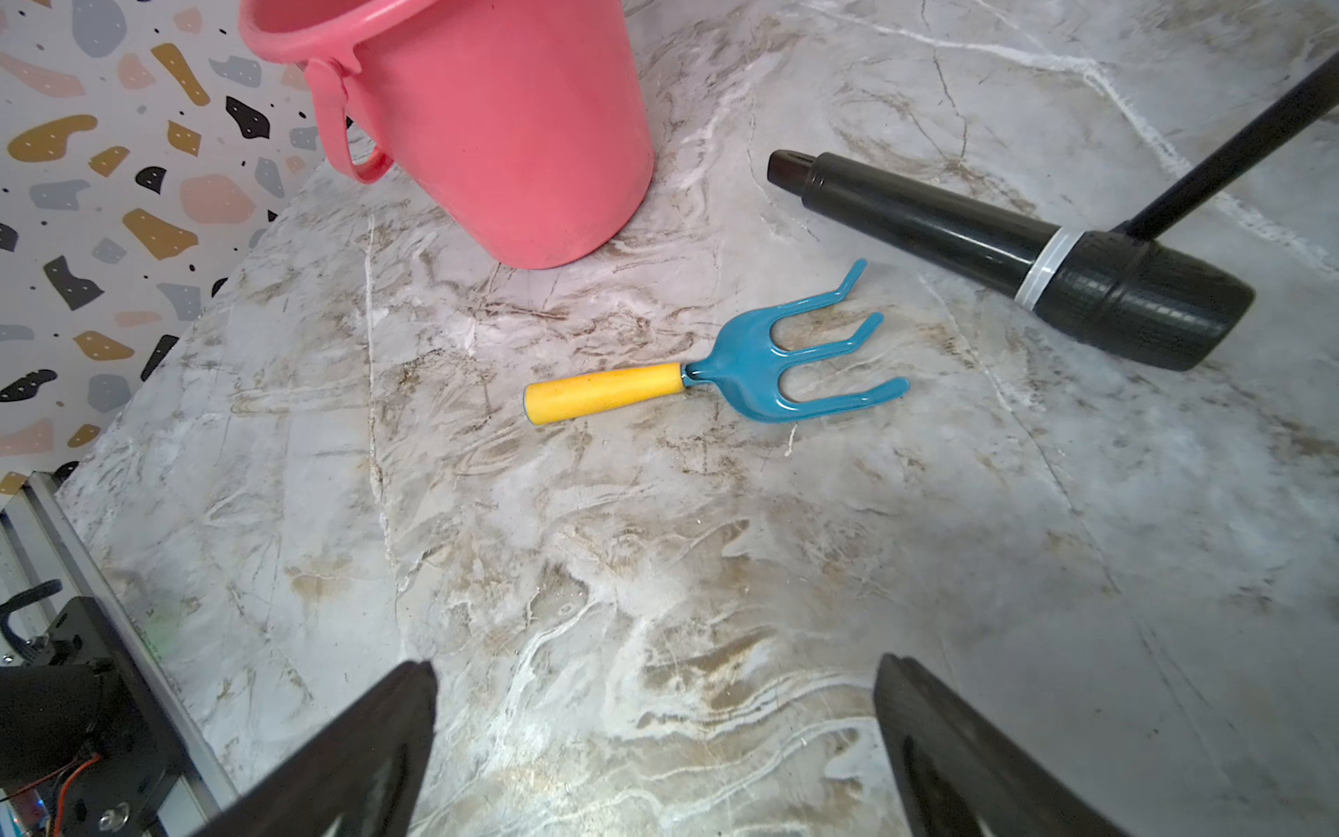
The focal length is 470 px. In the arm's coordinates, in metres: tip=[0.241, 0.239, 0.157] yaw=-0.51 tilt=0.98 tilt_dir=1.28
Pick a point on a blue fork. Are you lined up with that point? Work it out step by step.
Blue fork: at (746, 361)
Going straight down, the gripper lands at: (758, 681)
Gap right in the picture: about 0.009 m (as if seen from straight overhead; perspective puts the point's pixel left of the landing spot)
Gap up in the picture: about 0.153 m
Picture right, in the arm's axes = (cos(yaw), sin(yaw)) = (cos(-0.51), sin(-0.51)) = (0.873, -0.488)
Picture up, in the arm's axes = (-sin(yaw), cos(yaw)) = (0.488, 0.873)
Move = gap right * picture right + gap up * picture up = 0.009 * (0.873, -0.488) + 0.153 * (0.488, 0.873) = (0.083, 0.129) m
Goal = tip + move = (0.241, 0.239) + (0.083, 0.129) = (0.324, 0.368) m
Distance to move = sqrt(0.083^2 + 0.129^2) = 0.153 m
Lined up (within 0.02 m)? 0.153 >= 0.02, so no
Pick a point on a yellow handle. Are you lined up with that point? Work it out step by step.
Yellow handle: at (588, 393)
Going straight down, the gripper lands at: (758, 681)
Gap right in the picture: about -0.086 m
Gap up in the picture: about 0.144 m
Picture right, in the arm's axes = (cos(yaw), sin(yaw)) = (cos(-0.51), sin(-0.51)) = (0.873, -0.488)
Picture up, in the arm's axes = (-sin(yaw), cos(yaw)) = (0.488, 0.873)
Move = gap right * picture right + gap up * picture up = -0.086 * (0.873, -0.488) + 0.144 * (0.488, 0.873) = (-0.005, 0.168) m
Goal = tip + move = (0.241, 0.239) + (-0.005, 0.168) = (0.236, 0.407) m
Distance to move = sqrt((-0.005)^2 + 0.168^2) = 0.168 m
Lined up (within 0.02 m)? 0.168 >= 0.02, so no
